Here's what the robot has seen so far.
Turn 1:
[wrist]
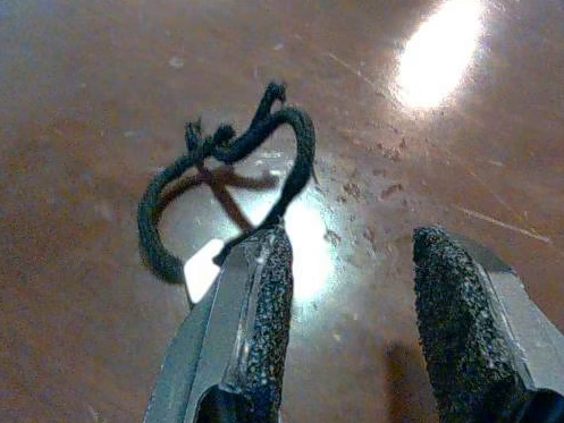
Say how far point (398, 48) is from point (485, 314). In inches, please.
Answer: 5.9 inches.
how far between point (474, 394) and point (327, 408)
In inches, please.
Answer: 2.0 inches.
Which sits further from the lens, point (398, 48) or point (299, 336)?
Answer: Point (398, 48).
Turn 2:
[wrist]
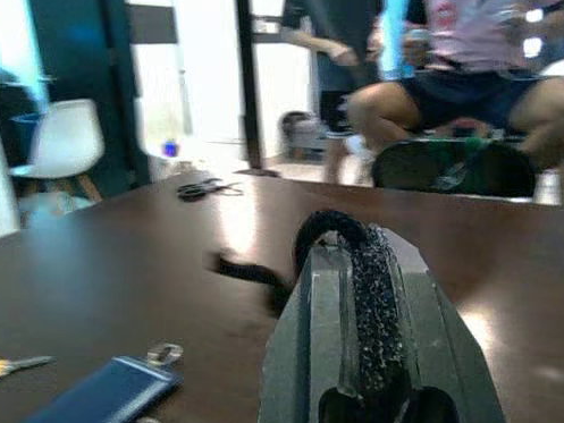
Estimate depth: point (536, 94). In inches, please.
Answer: 41.8 inches.
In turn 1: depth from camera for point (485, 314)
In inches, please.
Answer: 2.9 inches.
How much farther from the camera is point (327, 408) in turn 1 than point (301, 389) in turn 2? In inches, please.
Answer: 1.8 inches.
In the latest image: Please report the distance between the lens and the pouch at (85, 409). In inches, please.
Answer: 12.4 inches.
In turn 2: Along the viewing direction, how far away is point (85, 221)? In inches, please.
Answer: 27.7 inches.
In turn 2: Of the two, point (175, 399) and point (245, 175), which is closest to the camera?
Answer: Point (175, 399).
